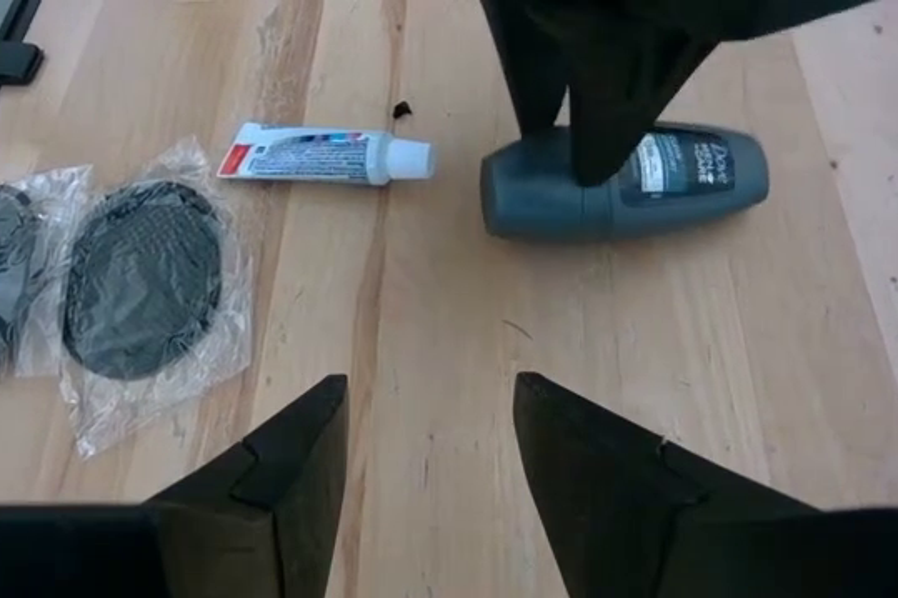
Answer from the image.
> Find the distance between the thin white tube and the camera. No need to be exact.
Estimated at 24 cm.
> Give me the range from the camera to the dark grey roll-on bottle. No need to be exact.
20 cm from the camera.
